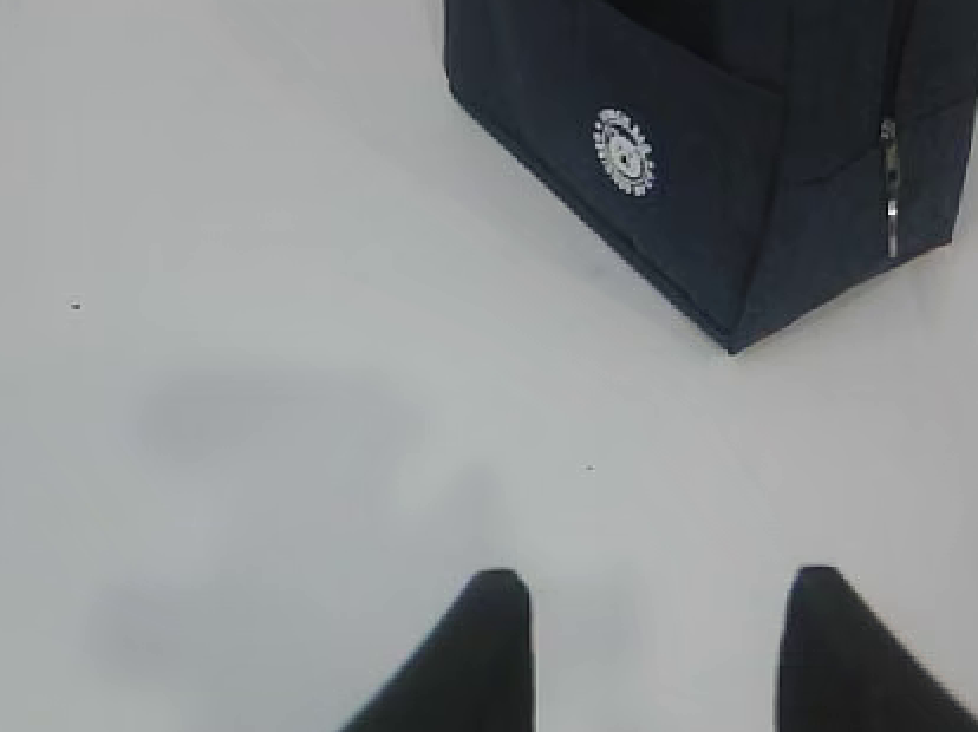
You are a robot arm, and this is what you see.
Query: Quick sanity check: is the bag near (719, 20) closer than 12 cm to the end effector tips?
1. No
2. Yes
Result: 1
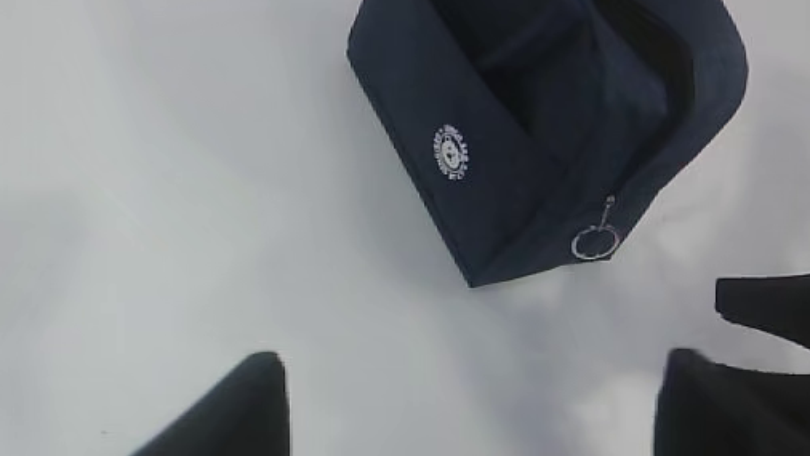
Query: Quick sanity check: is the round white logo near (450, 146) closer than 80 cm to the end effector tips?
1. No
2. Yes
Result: 2
